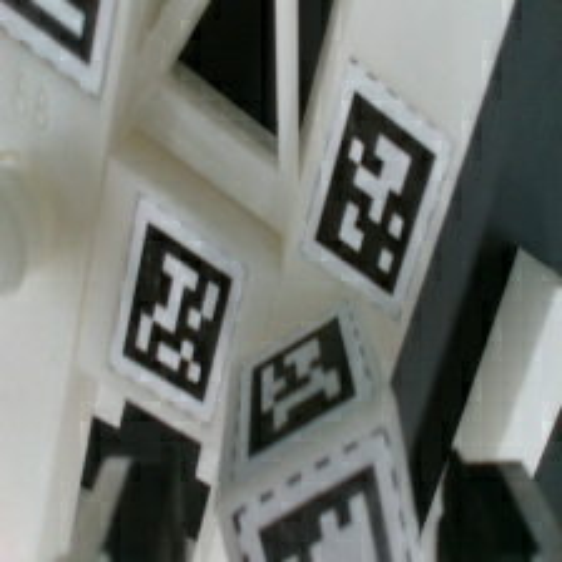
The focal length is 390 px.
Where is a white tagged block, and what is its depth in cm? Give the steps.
Location: (319, 470)
Edges: (224, 458), (398, 429)
Apparent size = √((398 - 224)² + (458 - 429)²) = 176 px
Physical size ≈ 3.2 cm
Distance = focal length · physical size / apparent size = 390 · 3.2 / 176 = 7.1 cm
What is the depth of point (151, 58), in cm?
9.3
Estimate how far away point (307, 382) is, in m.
0.081
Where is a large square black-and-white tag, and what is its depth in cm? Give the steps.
Location: (181, 294)
Edges: (122, 300), (235, 323)
Apparent size = √((235 - 122)² + (323 - 300)²) = 115 px
Physical size ≈ 2.8 cm
Distance = focal length · physical size / apparent size = 390 · 2.8 / 115 = 9.5 cm
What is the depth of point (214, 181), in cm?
10.1
